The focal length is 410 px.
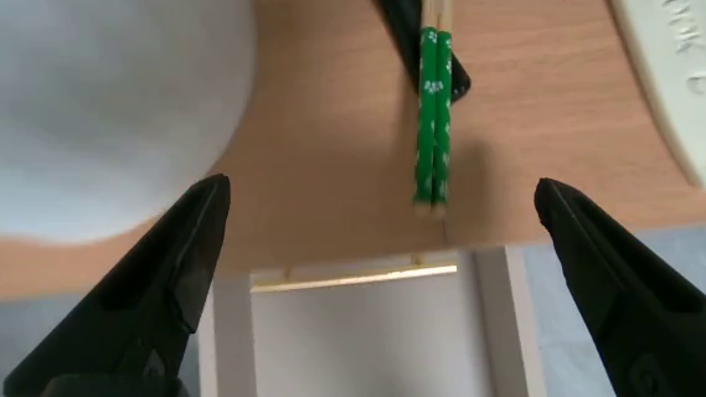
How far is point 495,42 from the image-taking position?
7.00 inches

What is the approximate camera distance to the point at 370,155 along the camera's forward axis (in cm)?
17.3

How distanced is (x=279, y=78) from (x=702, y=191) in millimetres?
180

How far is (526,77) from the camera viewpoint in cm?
17.3

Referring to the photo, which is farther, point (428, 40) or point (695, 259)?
point (695, 259)

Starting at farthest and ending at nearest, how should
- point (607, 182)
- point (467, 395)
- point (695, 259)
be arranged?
point (695, 259) → point (467, 395) → point (607, 182)

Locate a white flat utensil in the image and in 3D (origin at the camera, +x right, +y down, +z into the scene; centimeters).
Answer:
[678,68], at (13.2, -5.3, 16.3)

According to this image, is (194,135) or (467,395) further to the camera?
(467,395)

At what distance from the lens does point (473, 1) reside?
0.18m

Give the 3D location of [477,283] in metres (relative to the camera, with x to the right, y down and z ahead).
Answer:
(0.170, 0.117, 0.555)

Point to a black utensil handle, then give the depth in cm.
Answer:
(402, 21), 18.0 cm

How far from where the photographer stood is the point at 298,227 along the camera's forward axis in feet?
0.56

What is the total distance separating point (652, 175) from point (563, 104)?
1.75 inches

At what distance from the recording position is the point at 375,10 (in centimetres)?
18.4

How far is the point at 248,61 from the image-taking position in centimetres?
18.1

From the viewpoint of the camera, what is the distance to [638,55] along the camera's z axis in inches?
6.40

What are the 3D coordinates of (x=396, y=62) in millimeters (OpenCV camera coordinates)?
(19, -60, 180)

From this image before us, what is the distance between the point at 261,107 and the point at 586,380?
3.014 feet

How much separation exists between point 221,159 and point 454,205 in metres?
0.10
